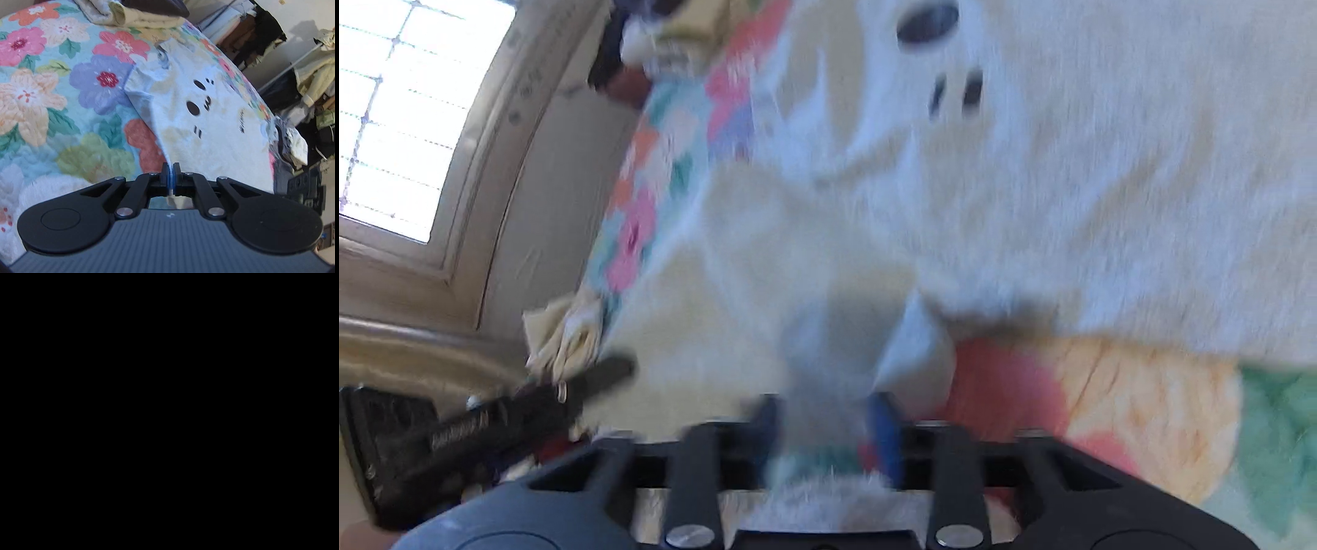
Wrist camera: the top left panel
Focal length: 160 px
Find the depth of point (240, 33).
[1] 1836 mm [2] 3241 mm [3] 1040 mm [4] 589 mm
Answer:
3
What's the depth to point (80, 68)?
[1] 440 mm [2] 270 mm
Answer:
2
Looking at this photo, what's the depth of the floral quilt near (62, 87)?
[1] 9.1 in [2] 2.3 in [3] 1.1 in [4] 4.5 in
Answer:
1
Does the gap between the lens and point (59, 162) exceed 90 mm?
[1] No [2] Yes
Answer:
2
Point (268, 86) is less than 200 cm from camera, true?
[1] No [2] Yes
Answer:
2
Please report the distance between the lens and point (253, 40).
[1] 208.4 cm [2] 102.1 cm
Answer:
2
